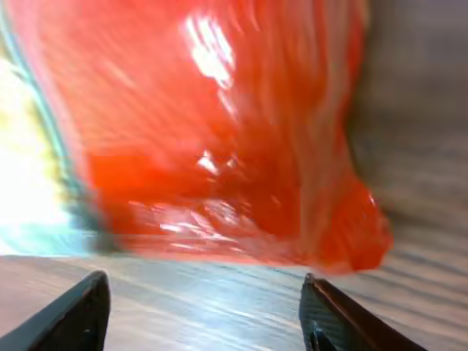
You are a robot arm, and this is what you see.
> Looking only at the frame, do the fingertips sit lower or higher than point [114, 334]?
higher
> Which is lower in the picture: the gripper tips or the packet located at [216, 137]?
the gripper tips
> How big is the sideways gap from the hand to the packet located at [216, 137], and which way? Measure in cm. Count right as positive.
0.4
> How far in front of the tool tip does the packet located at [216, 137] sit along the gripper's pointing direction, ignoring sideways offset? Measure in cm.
1.8
